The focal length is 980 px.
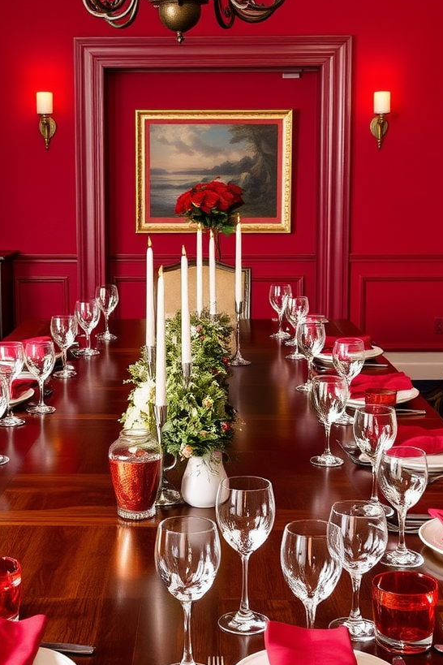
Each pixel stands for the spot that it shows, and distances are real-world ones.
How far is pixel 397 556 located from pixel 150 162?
5.12 m

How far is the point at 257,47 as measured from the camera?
628 cm

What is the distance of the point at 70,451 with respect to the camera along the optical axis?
2428 millimetres

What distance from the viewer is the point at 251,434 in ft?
8.55

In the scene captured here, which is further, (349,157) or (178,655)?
(349,157)

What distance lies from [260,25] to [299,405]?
4012mm

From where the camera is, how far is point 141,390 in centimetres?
205

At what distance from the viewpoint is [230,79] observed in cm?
656

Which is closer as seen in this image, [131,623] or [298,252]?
[131,623]

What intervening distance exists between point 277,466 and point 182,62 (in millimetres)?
4513

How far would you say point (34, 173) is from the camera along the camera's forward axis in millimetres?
6401

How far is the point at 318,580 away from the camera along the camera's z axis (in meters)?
1.42

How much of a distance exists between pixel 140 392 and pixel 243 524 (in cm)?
61

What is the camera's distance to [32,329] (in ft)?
13.1

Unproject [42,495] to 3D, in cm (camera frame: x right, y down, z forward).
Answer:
(-38, 35, 210)

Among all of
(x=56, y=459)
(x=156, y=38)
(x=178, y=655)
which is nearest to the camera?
(x=178, y=655)

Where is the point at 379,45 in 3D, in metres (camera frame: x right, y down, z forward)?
(1.02, -1.86, 6.36)

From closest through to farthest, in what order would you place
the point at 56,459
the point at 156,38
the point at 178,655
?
1. the point at 178,655
2. the point at 56,459
3. the point at 156,38

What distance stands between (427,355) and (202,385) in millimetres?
4971

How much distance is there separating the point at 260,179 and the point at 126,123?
0.99 metres

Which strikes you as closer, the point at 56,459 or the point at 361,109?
the point at 56,459

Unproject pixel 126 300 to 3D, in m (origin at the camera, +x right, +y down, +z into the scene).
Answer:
(-0.65, -0.22, 6.74)

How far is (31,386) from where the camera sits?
3072 mm
